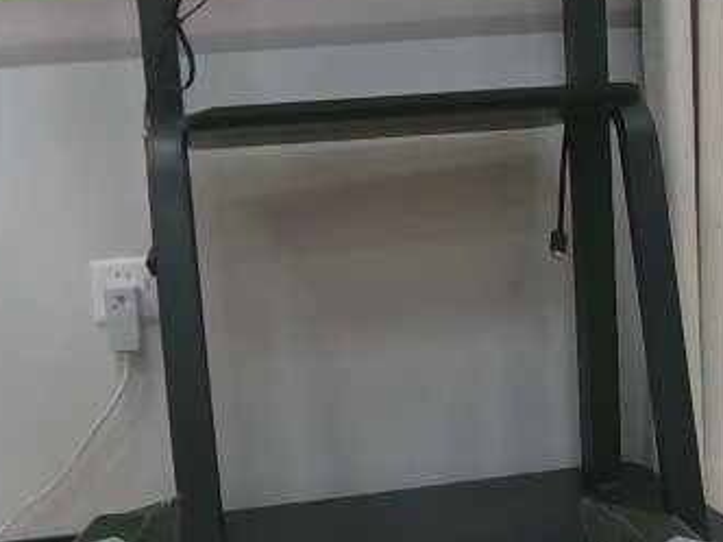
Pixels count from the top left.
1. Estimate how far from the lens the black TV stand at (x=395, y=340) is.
1.175 m
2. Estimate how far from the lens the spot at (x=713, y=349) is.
1.074 m
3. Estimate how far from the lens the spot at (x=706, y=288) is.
1.069 m
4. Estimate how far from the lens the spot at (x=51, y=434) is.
1.125 m
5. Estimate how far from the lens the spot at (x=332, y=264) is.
1.154 m
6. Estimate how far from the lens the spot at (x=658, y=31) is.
1.067 m
